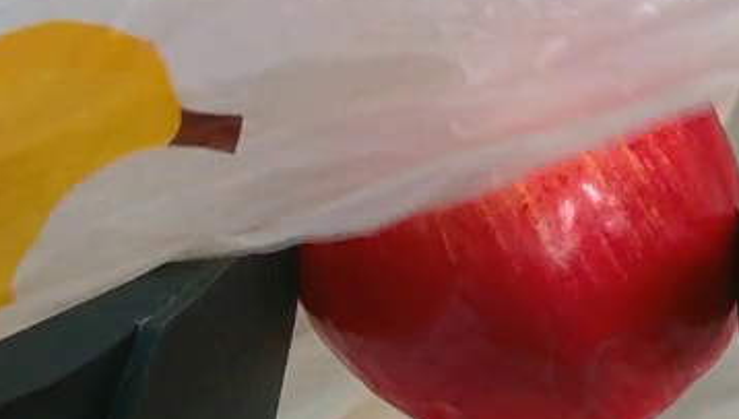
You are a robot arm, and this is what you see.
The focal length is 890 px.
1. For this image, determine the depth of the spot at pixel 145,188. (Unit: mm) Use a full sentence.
The z-distance from the camera to the spot at pixel 145,188 is 125 millimetres.
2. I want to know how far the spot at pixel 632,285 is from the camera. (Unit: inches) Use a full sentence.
Relative to the camera, the spot at pixel 632,285 sits at a depth of 4.7 inches.
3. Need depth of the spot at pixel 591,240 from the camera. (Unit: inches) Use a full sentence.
Relative to the camera, the spot at pixel 591,240 sits at a depth of 4.7 inches.
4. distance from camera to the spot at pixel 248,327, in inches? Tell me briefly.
The spot at pixel 248,327 sits 5.1 inches from the camera.
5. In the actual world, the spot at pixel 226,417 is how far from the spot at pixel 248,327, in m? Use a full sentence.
The vector from the spot at pixel 226,417 to the spot at pixel 248,327 has a length of 0.013 metres.
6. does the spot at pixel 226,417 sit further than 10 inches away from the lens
No
